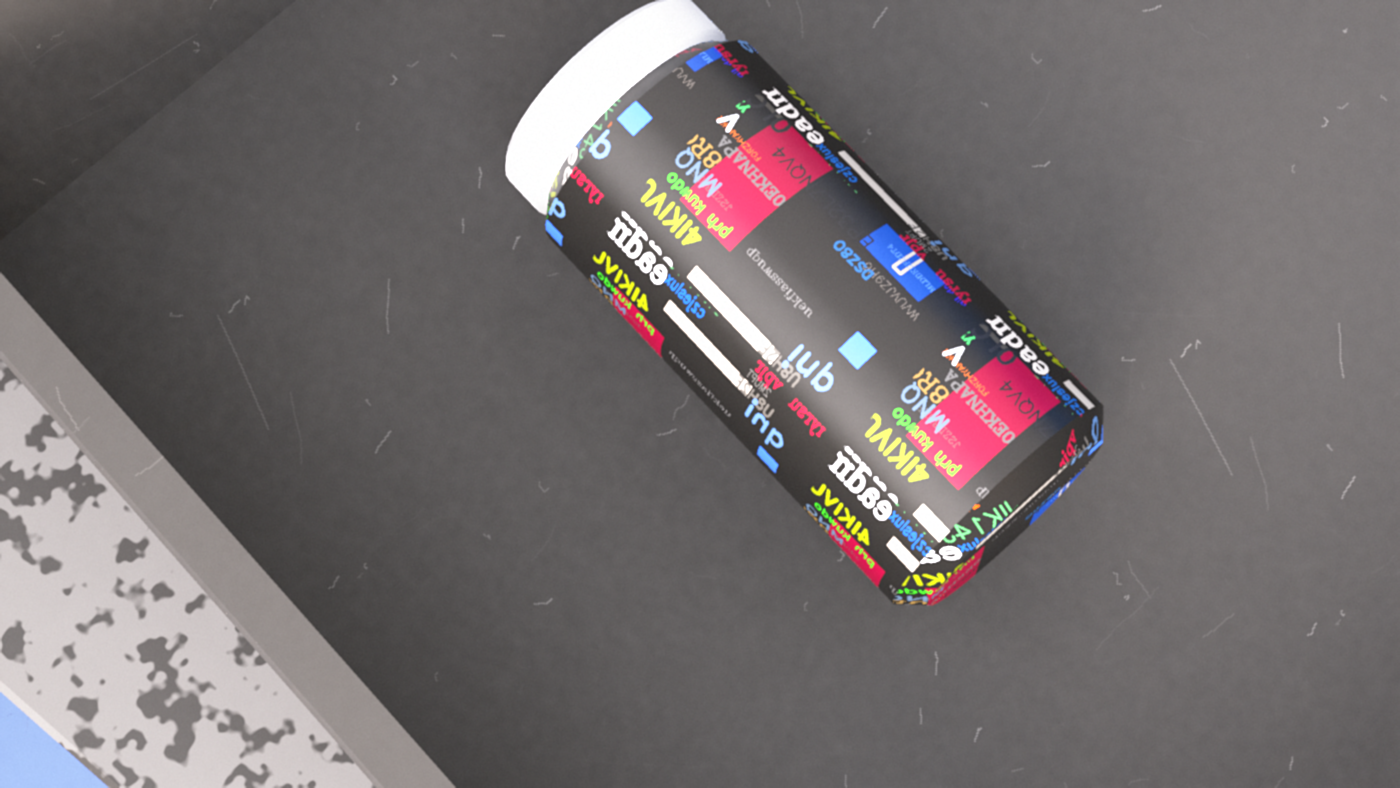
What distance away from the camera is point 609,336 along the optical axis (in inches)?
29.25

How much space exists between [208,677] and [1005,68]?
0.849 feet

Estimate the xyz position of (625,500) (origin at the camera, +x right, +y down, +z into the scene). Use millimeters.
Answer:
(-19, 27, 731)

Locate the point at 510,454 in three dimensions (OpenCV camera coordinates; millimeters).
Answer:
(-48, 15, 735)

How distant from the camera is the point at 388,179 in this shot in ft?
2.476

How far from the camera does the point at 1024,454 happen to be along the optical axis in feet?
2.175

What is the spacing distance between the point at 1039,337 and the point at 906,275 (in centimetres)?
7.6

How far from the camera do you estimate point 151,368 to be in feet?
2.431

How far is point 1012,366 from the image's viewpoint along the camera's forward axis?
0.674 meters

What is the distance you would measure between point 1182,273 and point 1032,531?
0.260 feet

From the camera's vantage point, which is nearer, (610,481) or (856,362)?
(856,362)

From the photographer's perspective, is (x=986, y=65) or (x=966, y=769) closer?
(x=966, y=769)

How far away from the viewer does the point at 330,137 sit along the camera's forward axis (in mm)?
758

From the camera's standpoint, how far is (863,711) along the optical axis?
0.716 metres

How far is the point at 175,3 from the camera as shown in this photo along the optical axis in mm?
719

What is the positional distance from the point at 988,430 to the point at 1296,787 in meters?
0.128

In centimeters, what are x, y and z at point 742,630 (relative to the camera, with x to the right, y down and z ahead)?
(1.1, 5.9, 72.2)

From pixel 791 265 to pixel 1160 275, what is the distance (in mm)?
121

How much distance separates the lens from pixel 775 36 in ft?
2.510

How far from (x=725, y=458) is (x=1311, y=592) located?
0.493ft
